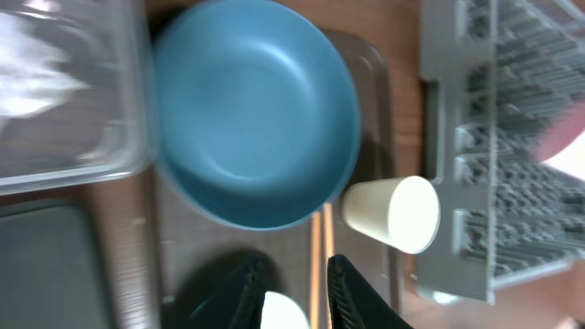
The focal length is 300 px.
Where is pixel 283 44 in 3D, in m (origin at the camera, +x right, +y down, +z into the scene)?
(-0.011, -0.121, 0.299)

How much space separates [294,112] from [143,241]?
0.632 ft

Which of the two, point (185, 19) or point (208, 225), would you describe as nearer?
point (185, 19)

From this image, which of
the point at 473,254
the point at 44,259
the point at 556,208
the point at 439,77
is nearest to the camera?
the point at 44,259

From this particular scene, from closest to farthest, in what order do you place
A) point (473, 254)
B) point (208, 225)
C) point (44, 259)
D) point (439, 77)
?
1. point (44, 259)
2. point (208, 225)
3. point (473, 254)
4. point (439, 77)

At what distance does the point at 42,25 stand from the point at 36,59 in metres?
0.028

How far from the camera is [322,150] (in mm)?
319

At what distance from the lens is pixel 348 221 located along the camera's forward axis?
352mm

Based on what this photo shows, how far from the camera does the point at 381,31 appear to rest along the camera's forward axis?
1.335ft

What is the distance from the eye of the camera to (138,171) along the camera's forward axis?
24.6 cm

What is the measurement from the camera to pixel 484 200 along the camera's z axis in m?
0.356

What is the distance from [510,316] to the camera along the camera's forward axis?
0.567 meters

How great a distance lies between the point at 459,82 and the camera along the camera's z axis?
15.48 inches

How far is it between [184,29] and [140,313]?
23.8cm

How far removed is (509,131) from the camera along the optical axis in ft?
1.816

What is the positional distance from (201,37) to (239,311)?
253mm

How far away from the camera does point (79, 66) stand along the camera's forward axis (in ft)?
0.748

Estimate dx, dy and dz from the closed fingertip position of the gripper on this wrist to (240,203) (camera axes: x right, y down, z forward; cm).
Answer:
(-5.0, 0.2, 18.3)

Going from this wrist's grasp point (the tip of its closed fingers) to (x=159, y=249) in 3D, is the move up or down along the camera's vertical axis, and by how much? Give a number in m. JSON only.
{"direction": "down", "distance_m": 0.040}

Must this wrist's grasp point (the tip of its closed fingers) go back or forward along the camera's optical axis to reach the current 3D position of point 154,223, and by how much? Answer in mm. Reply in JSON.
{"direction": "forward", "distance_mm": 158}

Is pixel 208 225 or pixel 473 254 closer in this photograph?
pixel 208 225

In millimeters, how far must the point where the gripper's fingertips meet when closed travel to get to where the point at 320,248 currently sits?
257

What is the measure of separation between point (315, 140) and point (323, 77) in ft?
0.219

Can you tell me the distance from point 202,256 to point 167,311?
0.053m

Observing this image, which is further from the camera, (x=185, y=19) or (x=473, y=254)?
(x=473, y=254)

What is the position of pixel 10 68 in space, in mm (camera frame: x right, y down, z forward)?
(-190, -64, 197)

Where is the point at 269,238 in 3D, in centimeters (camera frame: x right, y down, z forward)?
(-2.7, 7.6, 31.0)
